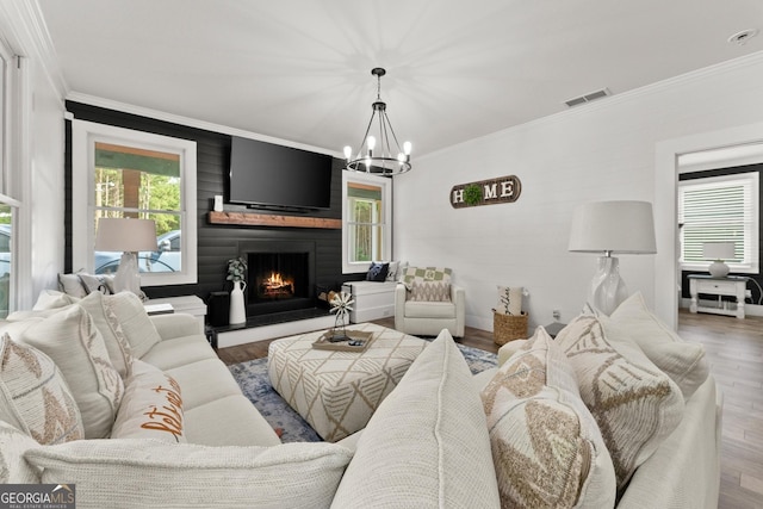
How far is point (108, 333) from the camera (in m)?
1.521
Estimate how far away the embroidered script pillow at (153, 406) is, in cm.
111.0
